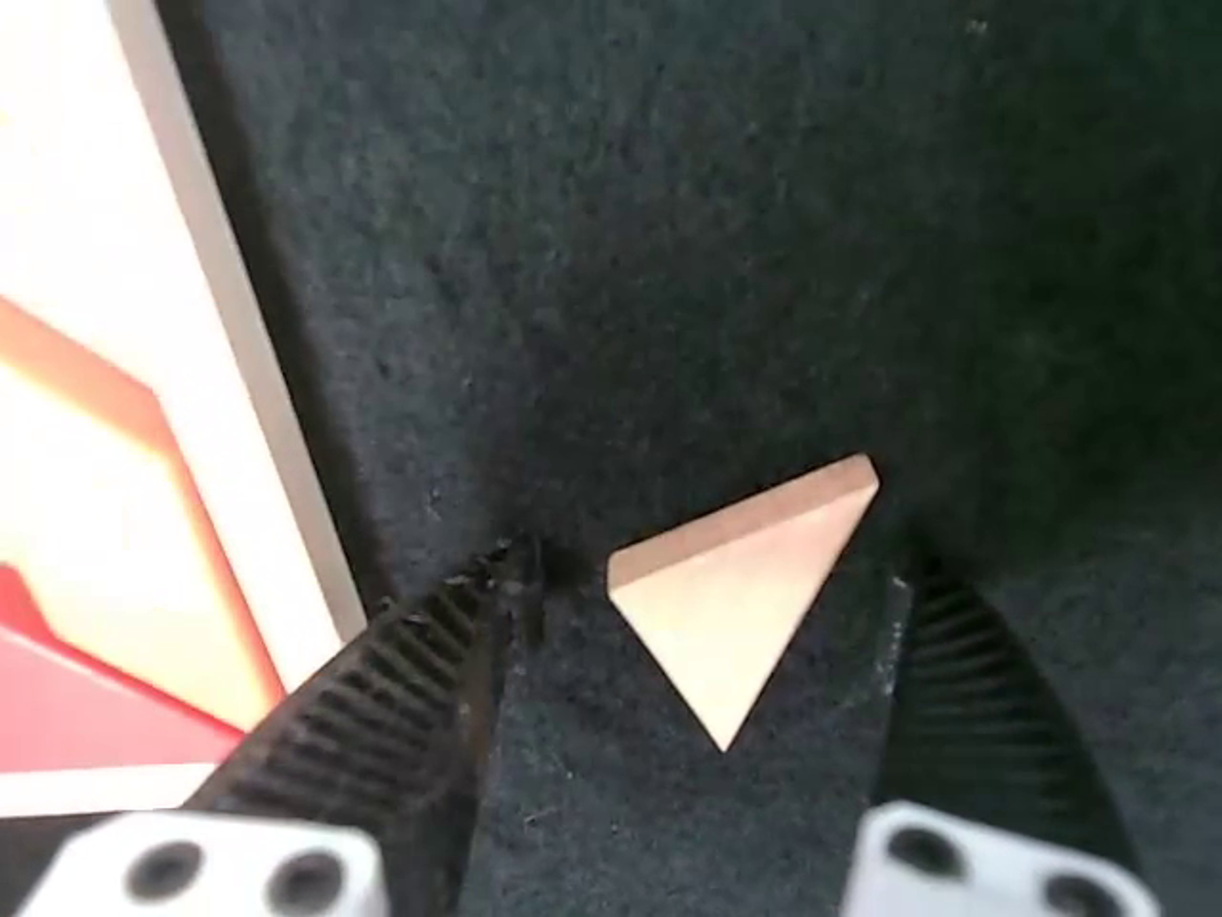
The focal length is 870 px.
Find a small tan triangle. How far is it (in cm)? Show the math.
Pixel: (736, 602)
Edge pixels: (669, 531), (806, 611)
Apparent size = sqrt((806 - 669)**2 + (611 - 531)**2) = 159 px
Real size ~ 2.1 cm
Depth = focal length * real size / apparent size = 870 * 2.1 / 159 = 11.5 cm
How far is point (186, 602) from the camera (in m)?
0.108
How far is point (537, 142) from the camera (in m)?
0.087
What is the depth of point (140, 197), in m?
0.087
